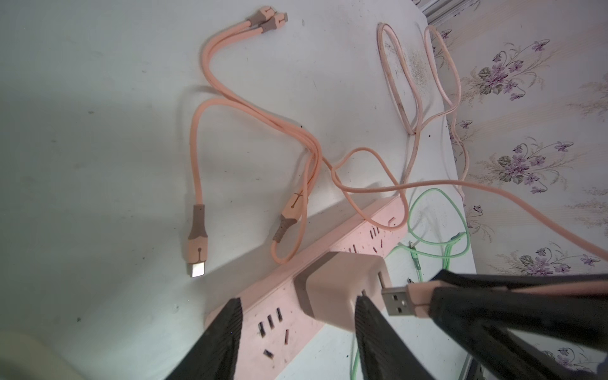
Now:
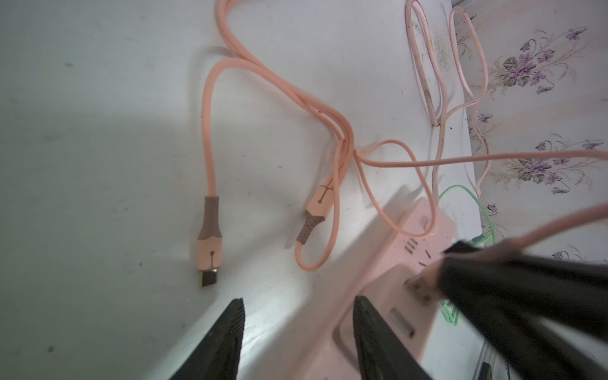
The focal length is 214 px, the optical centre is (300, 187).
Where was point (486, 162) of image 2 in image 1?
[469, 165]
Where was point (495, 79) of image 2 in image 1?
[472, 87]
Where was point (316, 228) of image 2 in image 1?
[289, 228]
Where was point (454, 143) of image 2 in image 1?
[432, 149]
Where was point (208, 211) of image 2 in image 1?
[196, 216]
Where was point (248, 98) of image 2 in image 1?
[228, 124]
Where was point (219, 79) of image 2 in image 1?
[204, 112]
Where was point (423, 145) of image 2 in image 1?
[399, 153]
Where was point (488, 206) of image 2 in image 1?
[474, 207]
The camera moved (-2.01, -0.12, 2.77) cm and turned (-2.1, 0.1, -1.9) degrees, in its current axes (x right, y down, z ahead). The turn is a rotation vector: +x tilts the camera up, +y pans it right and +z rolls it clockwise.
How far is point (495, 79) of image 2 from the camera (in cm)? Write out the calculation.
Same point in image 1: (472, 87)
Lens distortion: small, but non-square pixels can throw off triangulation
Depth by eye ~ 52.0 cm
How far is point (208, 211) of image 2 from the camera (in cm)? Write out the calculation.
Same point in image 1: (196, 216)
Lens distortion: small
With the camera's turn undone = (196, 216) rotated by (2.1, -0.1, 1.9) degrees = (195, 205)
Parallax in x = 195 - 208 = -13 px
Pixels from centre = 195 - 300 = -105 px
Depth = (focal length * move right - pixels from centre * move ahead) / parallax = (214 * (-2.01) - (-105) * 2.77) / (-13) = (-430.14 - (-290.85)) / (-13) = -139.29 / (-13) = 10.7 cm
